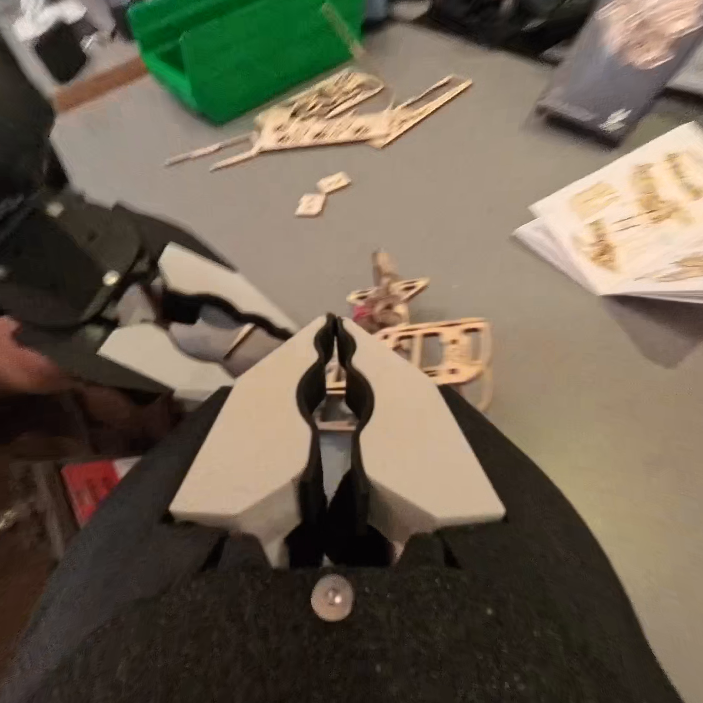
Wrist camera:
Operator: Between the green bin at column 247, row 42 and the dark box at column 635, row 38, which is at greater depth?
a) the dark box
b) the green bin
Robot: b)
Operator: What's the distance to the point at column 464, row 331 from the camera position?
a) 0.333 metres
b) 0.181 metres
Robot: b)
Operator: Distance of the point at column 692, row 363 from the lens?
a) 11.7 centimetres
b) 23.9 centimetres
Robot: b)
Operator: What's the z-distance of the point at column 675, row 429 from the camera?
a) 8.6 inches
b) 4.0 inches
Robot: a)
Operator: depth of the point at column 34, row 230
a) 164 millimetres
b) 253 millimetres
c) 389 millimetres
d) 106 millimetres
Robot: a)
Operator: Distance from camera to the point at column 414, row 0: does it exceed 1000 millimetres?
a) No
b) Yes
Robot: a)
